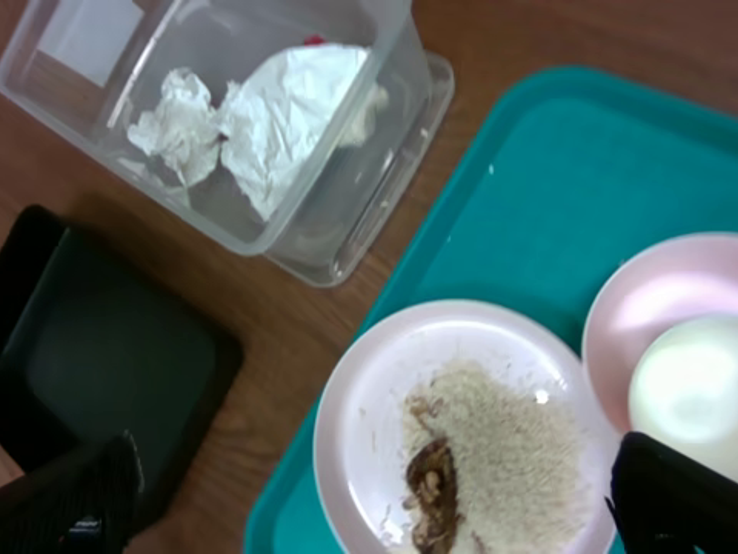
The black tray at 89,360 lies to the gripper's left.
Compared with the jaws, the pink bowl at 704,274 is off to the right.
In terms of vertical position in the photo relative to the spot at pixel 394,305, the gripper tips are further down.
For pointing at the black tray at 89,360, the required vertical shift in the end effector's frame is down.
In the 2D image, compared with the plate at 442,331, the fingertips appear lower.
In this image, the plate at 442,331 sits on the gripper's right.
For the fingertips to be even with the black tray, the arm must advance 11.8 in.
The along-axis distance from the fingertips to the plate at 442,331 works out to 8.2 in.
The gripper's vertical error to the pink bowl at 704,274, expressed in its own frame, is 1.4 in down.
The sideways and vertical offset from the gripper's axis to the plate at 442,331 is 1.7 in right and 3.8 in down.
